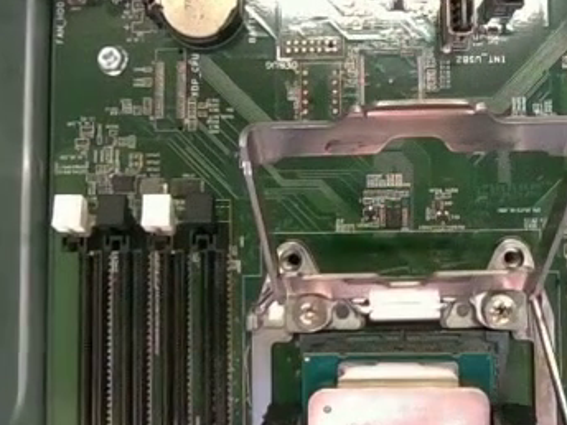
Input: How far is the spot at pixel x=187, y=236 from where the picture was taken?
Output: roughly 0.164 meters
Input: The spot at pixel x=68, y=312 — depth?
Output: roughly 0.171 meters
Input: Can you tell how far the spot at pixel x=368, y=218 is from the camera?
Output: roughly 0.165 meters
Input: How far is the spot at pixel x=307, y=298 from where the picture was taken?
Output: roughly 0.164 meters
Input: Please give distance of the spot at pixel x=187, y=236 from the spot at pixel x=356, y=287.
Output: roughly 0.043 meters
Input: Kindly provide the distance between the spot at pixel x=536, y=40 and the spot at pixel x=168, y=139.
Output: roughly 0.098 meters
